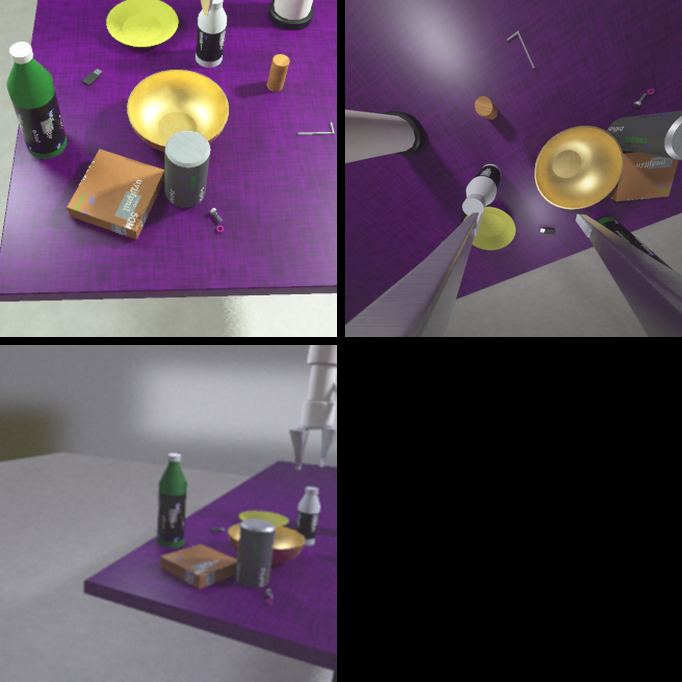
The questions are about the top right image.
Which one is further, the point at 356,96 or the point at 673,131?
the point at 356,96

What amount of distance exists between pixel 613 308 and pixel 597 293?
36.5cm

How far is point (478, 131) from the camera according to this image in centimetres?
28.2

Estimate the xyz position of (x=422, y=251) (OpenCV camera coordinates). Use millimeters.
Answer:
(-282, 255, 386)

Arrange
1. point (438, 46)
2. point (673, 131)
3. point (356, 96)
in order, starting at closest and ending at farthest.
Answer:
point (673, 131) → point (438, 46) → point (356, 96)

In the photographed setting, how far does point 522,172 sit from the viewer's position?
309mm

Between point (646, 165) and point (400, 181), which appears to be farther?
point (400, 181)

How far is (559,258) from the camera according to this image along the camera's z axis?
0.391 metres

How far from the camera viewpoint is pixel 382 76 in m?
0.251

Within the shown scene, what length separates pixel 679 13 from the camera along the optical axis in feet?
0.732

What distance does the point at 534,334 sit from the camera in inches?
67.52

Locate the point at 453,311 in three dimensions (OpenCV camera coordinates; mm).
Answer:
(-761, 1806, 1576)

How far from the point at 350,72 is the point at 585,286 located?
88.42 inches

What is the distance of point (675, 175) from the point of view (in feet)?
1.018

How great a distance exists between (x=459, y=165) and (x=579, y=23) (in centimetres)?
36.2

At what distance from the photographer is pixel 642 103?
0.264m

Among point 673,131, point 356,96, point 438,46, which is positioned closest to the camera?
point 673,131

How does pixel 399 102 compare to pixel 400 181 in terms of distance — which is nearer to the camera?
pixel 399 102

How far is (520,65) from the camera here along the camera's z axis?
0.806 ft

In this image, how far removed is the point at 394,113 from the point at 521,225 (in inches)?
15.43

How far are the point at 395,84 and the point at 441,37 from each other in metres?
0.131

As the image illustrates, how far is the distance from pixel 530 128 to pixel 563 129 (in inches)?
2.92

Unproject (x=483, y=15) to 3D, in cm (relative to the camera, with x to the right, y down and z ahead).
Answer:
(-5.4, -27.1, 22.4)
